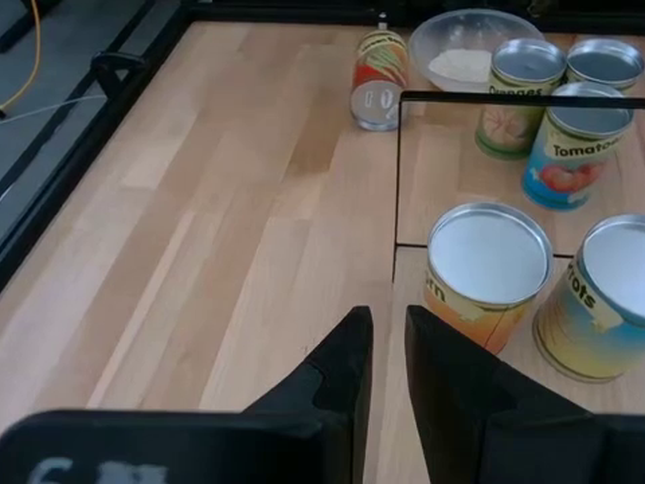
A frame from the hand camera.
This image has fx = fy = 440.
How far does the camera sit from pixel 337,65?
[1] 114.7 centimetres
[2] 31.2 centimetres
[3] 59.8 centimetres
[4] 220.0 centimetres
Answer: 3
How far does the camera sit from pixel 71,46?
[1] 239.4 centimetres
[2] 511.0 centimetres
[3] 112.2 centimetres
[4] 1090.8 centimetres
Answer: 1
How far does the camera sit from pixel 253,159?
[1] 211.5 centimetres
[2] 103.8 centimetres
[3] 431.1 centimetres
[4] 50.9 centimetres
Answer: 4
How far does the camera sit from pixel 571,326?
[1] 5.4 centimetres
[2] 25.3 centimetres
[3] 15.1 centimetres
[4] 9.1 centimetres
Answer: 2
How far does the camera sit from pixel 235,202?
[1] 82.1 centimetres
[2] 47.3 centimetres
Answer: 2
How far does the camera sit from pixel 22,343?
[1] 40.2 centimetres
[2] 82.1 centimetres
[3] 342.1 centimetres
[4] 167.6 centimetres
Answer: 1
